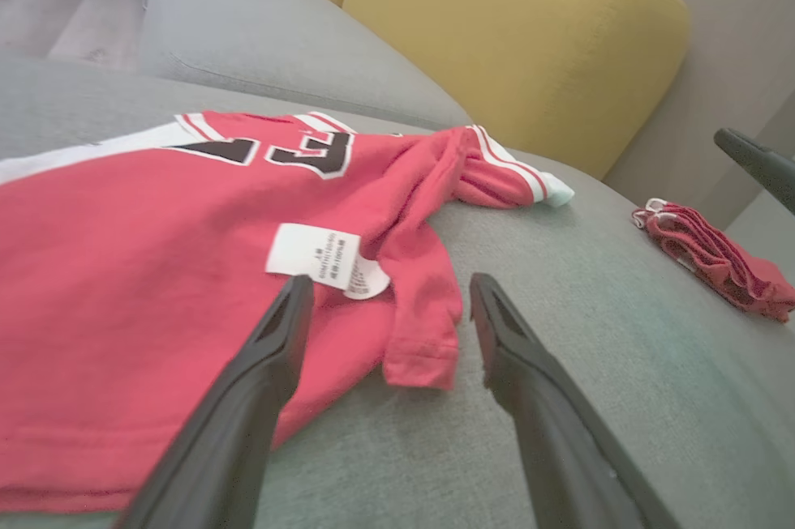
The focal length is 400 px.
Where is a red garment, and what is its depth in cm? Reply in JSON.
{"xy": [743, 276], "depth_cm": 36.6}
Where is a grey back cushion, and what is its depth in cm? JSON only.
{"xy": [246, 33], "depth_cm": 59.6}
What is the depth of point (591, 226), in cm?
39.8
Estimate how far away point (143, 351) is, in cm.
12.6
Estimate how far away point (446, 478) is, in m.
0.15
